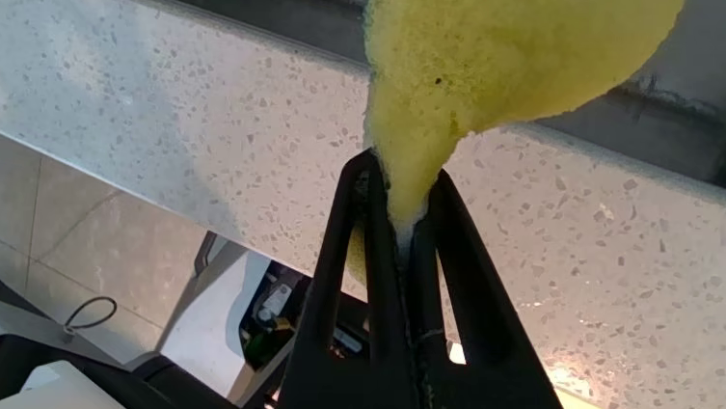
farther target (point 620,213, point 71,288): point 71,288
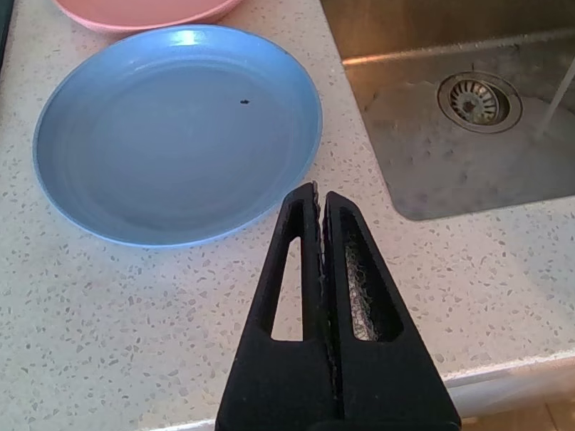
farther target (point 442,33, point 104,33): point 442,33
